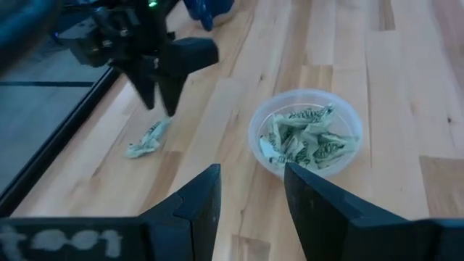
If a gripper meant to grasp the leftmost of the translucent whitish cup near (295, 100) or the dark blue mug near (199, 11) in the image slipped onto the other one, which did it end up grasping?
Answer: the translucent whitish cup
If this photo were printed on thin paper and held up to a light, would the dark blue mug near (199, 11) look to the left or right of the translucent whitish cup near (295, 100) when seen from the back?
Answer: right
